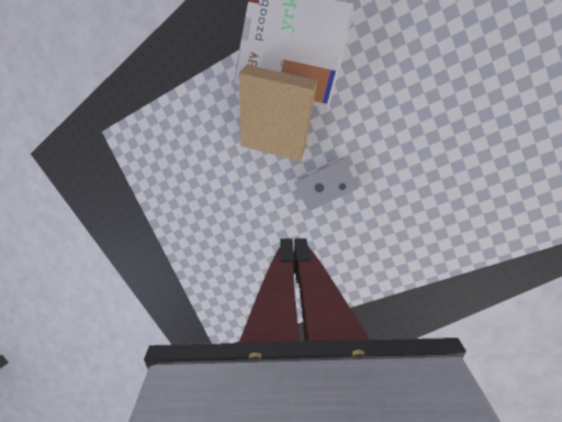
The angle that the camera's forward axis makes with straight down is 16 degrees.
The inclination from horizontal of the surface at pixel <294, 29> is 0 degrees.
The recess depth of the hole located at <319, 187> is 1.0 centimetres.
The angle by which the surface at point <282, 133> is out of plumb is 55 degrees.
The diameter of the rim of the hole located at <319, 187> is 1.3 centimetres.
